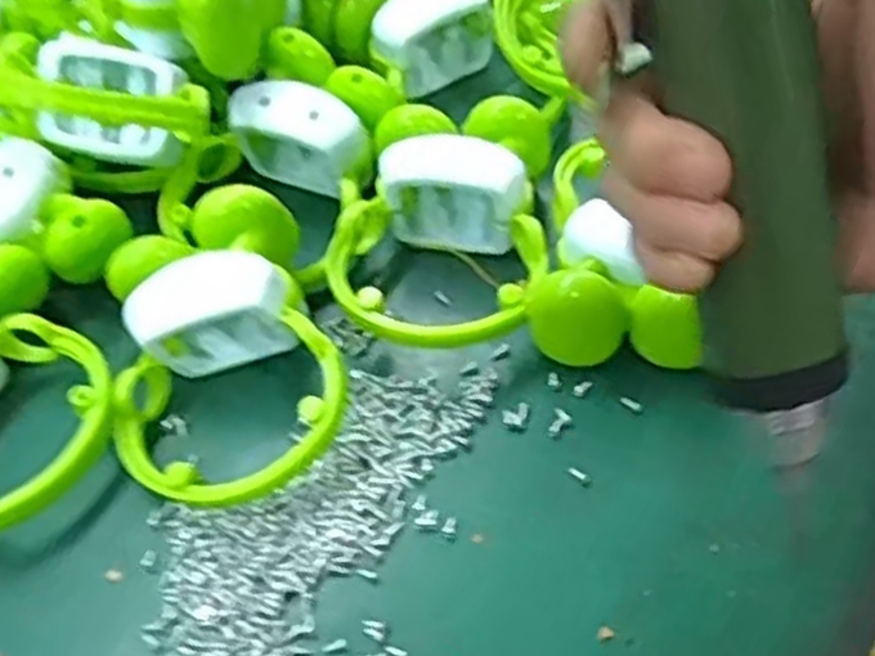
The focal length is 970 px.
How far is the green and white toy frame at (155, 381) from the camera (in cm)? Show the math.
Edge pixels: (124, 470), (335, 344)
Real size ≈ 10.2 cm
Size in pixels = √((335 − 124)² + (470 − 344)²) = 246 px
Depth = focal length × real size / size in pixels = 970 × 10.2 / 246 = 40.2 cm
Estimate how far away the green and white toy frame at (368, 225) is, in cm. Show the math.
Edge pixels: (334, 228), (545, 272)
Real size ≈ 10.0 cm
Size in pixels = √((545 − 334)² + (272 − 228)²) = 216 px
Depth = focal length × real size / size in pixels = 970 × 10.0 / 216 = 44.9 cm
